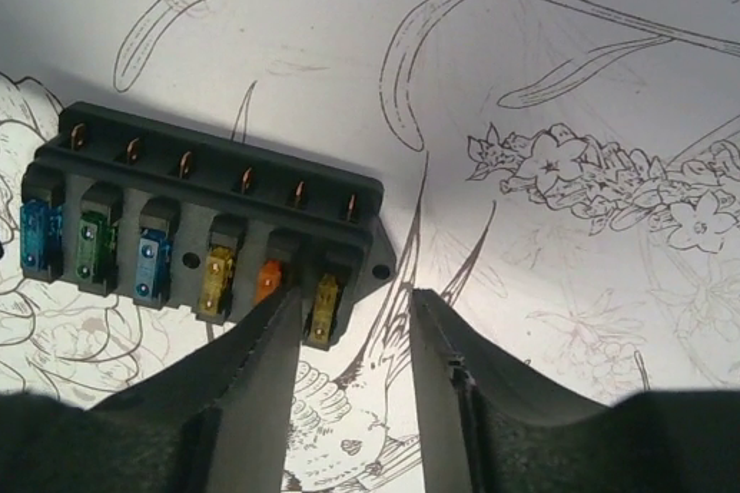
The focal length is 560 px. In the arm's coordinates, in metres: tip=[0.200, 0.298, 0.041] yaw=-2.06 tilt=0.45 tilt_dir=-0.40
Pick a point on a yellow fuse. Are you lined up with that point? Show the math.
Yellow fuse: at (221, 258)
Spot straight below the gripper: (342, 297)
Offset right in the image ≈ -0.031 m
Offset up in the image ≈ 0.013 m
Image right, in the arm's axes = (cos(yaw), sin(yaw)) = (cos(-2.06), sin(-2.06)) = (-0.470, -0.883)
Image up, in the arm's axes = (-sin(yaw), cos(yaw)) = (0.883, -0.470)
Move = offset right × image right + offset up × image up = -0.031 × (-0.470, -0.883) + 0.013 × (0.883, -0.470) = (0.026, 0.021) m
Target = tip + move = (0.200, 0.298) + (0.026, 0.021) = (0.226, 0.319) m
Length of the move = √(0.026² + 0.021²) = 0.033 m
Lined up (within 0.02 m)? 0.033 ≥ 0.02, so no
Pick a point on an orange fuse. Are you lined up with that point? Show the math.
Orange fuse: at (271, 273)
Spot straight below the gripper: (342, 297)
Offset right in the image ≈ -0.018 m
Offset up in the image ≈ 0.008 m
Image right, in the arm's axes = (cos(yaw), sin(yaw)) = (cos(-2.06), sin(-2.06)) = (-0.470, -0.883)
Image up, in the arm's axes = (-sin(yaw), cos(yaw)) = (0.883, -0.470)
Move = offset right × image right + offset up × image up = -0.018 × (-0.470, -0.883) + 0.008 × (0.883, -0.470) = (0.016, 0.012) m
Target = tip + move = (0.200, 0.298) + (0.016, 0.012) = (0.216, 0.310) m
Length of the move = √(0.016² + 0.012²) = 0.02000 m
Lined up (within 0.02 m)? 0.02000 ≥ 0.02, so no
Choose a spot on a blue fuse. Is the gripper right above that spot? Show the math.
Blue fuse: at (161, 214)
Spot straight below the gripper: (342, 297)
Offset right in the image ≈ -0.045 m
Offset up in the image ≈ 0.023 m
Image right, in the arm's axes = (cos(yaw), sin(yaw)) = (cos(-2.06), sin(-2.06)) = (-0.470, -0.883)
Image up, in the arm's axes = (-sin(yaw), cos(yaw)) = (0.883, -0.470)
Move = offset right × image right + offset up × image up = -0.045 × (-0.470, -0.883) + 0.023 × (0.883, -0.470) = (0.041, 0.029) m
Target = tip + move = (0.200, 0.298) + (0.041, 0.029) = (0.241, 0.327) m
Length of the move = √(0.041² + 0.029²) = 0.050 m
Lined up (within 0.02 m)? 0.050 ≥ 0.02, so no
